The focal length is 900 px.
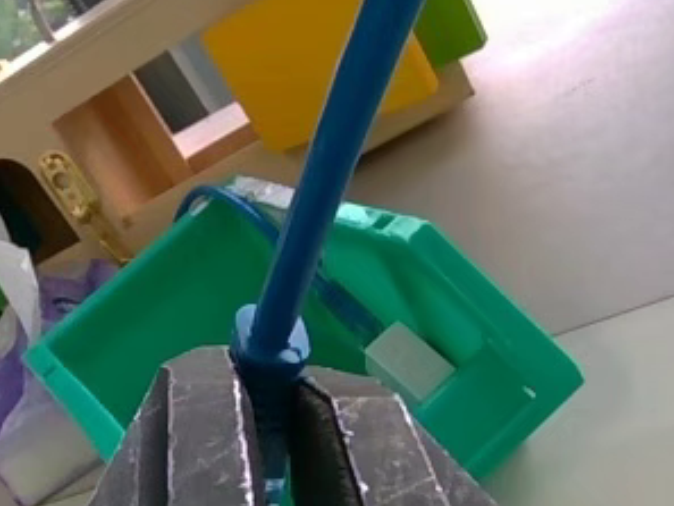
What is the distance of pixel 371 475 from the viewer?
7.4 cm

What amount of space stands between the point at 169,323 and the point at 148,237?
13.8 centimetres

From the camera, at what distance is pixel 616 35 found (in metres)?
0.48

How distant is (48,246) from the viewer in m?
0.51

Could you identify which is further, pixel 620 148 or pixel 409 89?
pixel 409 89

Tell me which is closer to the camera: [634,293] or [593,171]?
[634,293]

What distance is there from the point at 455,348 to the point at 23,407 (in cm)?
19.6

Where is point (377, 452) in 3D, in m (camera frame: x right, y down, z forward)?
(0.004, 0.017, 0.077)

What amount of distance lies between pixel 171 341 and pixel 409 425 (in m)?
0.30

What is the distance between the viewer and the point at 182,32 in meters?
0.45

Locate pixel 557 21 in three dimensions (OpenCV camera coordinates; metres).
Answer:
(0.120, -0.127, 0.536)

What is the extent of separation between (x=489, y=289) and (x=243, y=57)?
23.7 cm

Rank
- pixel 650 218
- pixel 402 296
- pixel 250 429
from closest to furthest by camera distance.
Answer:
pixel 250 429 < pixel 402 296 < pixel 650 218

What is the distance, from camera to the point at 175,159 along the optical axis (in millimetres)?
558

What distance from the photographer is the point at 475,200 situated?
424 mm

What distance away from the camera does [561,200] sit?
1.278ft

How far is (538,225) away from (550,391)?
0.428ft

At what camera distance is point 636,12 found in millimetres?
490

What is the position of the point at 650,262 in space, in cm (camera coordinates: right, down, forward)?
(10.8, 0.4, 33.1)

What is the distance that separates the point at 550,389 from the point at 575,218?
4.97 inches

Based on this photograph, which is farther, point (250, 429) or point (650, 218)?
point (650, 218)

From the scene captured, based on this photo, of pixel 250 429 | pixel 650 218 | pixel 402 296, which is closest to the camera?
pixel 250 429

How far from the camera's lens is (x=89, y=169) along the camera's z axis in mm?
497
